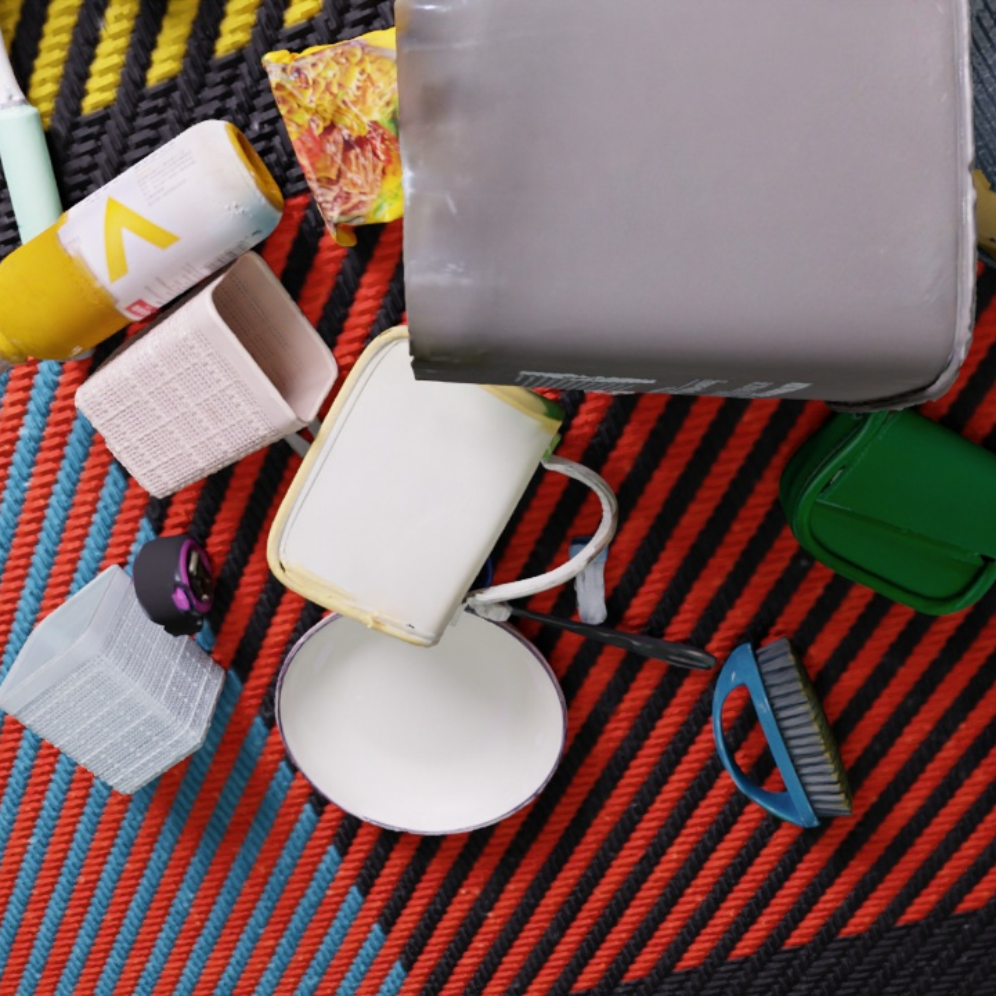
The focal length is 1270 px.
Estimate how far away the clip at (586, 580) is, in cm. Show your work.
Edges: (589, 537), (585, 623)
Real size parallel to the image plane ≈ 5.4 cm
Size in the image = sqrt((589 - 585)^2 + (623 - 537)^2) = 86 px
Depth = focal length * real size / size in the image = 1270 * 5.4 / 86 = 79.7 cm
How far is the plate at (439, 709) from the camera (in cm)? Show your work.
Edges: (277, 722), (566, 722)
Real size parallel to the image plane ≈ 19.3 cm
Size in the image = 566 - 277 = 289 px
Depth = focal length * real size / size in the image = 1270 * 19.3 / 289 = 84.8 cm
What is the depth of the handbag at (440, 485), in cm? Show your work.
Edges: (321, 421), (594, 560)
Real size parallel to the image plane ≈ 17.7 cm
Size in the image = sqrt((594 - 321)^2 + (560 - 421)^2) = 306 px
Depth = focal length * real size / size in the image = 1270 * 17.7 / 306 = 73.5 cm
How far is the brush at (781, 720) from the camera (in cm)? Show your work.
Edges: (742, 644), (807, 828)
Real size parallel to the image plane ≈ 12.6 cm
Size in the image = sqrt((807 - 742)^2 + (828 - 644)^2) = 195 px
Depth = focal length * real size / size in the image = 1270 * 12.6 / 195 = 82.1 cm
